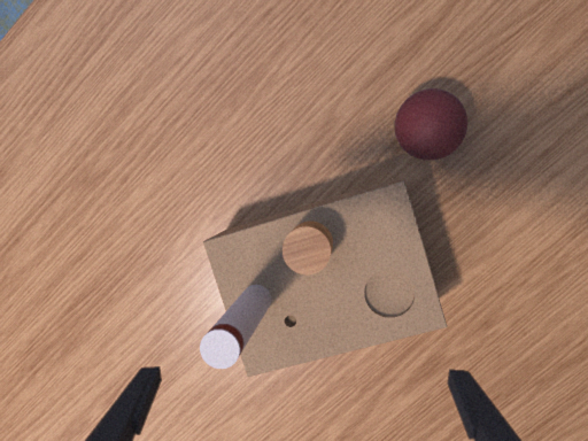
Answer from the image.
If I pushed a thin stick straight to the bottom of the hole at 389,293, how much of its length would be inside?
3 mm.

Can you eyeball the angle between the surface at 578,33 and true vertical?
90 deg.

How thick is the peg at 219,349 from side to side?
15 mm.

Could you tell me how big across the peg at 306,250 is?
22 mm.

